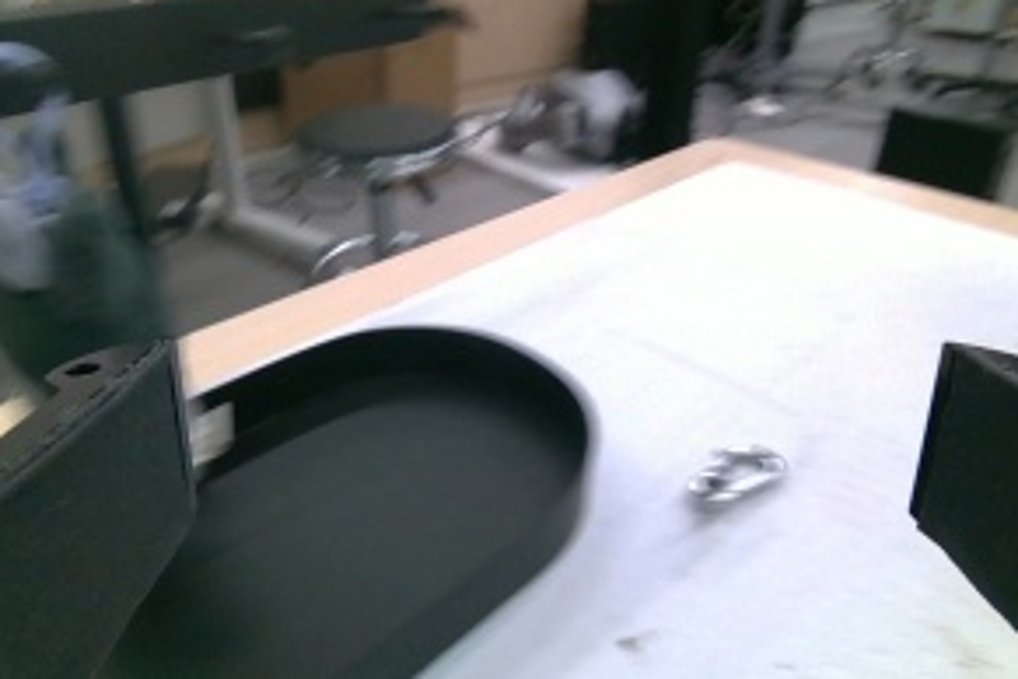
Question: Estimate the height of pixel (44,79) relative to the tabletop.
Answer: Its height is 17.0 centimeters.

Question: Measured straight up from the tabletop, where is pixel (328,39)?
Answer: Its height is 17.1 centimeters.

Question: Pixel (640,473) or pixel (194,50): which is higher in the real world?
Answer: It's pixel (194,50).

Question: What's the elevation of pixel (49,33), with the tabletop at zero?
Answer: It's 18.1 centimeters up.

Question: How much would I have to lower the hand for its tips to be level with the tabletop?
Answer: I'd estimate 15.9 centimeters.

